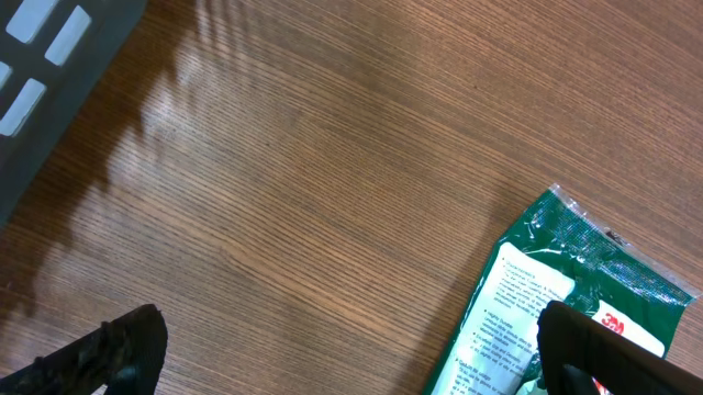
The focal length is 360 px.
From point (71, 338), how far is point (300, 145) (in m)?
0.166

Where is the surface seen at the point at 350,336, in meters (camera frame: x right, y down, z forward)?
(-0.001, 0.084, 0.215)

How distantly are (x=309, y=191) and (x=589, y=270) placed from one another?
7.31 inches

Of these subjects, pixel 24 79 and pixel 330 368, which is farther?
pixel 330 368

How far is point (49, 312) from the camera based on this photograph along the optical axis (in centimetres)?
19.2

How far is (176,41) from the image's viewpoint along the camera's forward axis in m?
0.215

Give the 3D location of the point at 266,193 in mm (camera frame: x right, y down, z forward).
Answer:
(-52, -3, 215)

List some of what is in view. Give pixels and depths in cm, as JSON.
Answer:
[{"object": "green packet", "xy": [594, 263], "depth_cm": 22.9}, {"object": "basket", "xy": [49, 76], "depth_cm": 17.0}, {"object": "table", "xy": [328, 165], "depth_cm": 22.2}]

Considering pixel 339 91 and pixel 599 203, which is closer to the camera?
pixel 339 91

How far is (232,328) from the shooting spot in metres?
0.205

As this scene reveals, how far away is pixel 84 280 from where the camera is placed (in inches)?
7.71

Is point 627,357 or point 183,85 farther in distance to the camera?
point 183,85

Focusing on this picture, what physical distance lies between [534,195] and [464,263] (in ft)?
0.226

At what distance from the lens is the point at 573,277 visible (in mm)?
225

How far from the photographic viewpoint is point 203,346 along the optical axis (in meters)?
0.203

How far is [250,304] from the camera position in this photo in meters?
0.208

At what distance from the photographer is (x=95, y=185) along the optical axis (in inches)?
7.90

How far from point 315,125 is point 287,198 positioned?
4.9 centimetres
